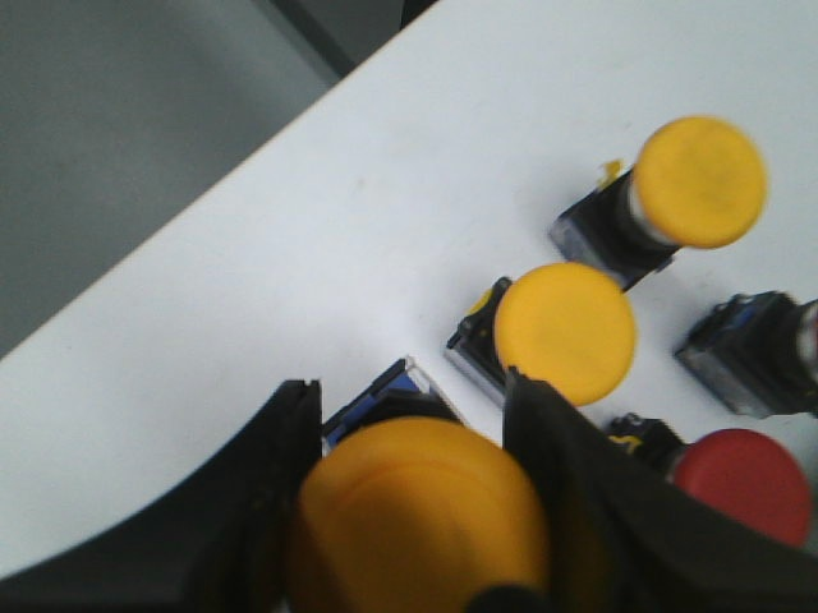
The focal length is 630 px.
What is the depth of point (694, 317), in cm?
24.8
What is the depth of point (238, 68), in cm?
103.9
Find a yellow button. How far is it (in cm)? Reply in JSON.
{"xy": [564, 319], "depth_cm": 16.4}
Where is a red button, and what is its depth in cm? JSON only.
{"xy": [736, 471], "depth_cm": 16.2}
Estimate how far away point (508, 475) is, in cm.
9.7
